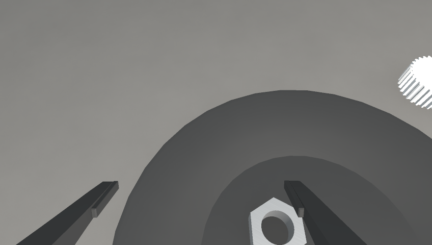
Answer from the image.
**Question:** Calculate the distance from the nut at pixel (281, 214) to the gear at pixel (417, 82). A rough figure will do.
**Answer:** Approximately 0.17 m

**Question:** Give me the depth of the gear at pixel (417, 82). A rough figure will do.
**Answer:** Approximately 0.22 m

**Question:** How long would a straight line from the surface at (28, 171) to the surface at (55, 104) be? A rough figure will do.
**Answer:** Approximately 0.06 m

**Question:** Tell me how far into the scene the nut at pixel (281, 214) sits, measured from the camera. A rough figure will do.
**Answer:** Approximately 0.17 m

**Question:** camera to the surface at (28, 171) distance pls
A rough figure will do.
**Answer:** Approximately 0.21 m

**Question:** So how far away from us is the surface at (93, 224) in this picture? A rough figure will do.
**Answer:** Approximately 0.19 m

